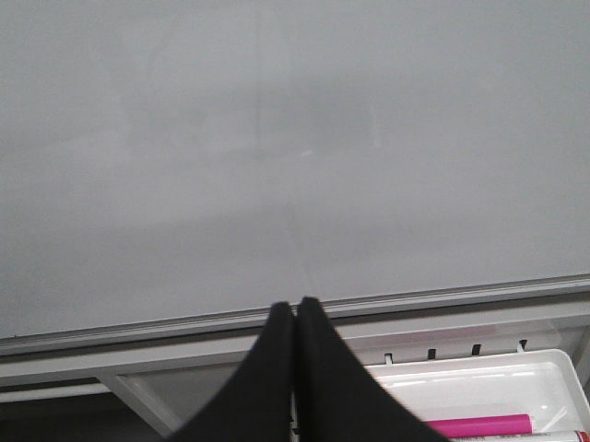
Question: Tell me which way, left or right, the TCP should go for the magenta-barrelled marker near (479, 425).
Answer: right

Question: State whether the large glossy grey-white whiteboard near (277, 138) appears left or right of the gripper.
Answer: left

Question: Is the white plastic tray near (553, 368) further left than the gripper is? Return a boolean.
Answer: false

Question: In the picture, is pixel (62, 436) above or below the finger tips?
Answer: below

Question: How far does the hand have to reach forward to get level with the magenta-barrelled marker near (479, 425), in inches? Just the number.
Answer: 7.9

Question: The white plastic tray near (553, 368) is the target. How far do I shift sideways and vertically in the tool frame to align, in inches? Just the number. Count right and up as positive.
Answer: 9.3, -8.2

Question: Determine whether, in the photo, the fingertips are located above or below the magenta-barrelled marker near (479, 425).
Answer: above

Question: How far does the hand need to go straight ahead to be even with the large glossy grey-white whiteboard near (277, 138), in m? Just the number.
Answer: 0.152

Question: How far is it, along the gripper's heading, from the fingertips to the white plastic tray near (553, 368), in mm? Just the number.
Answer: 236

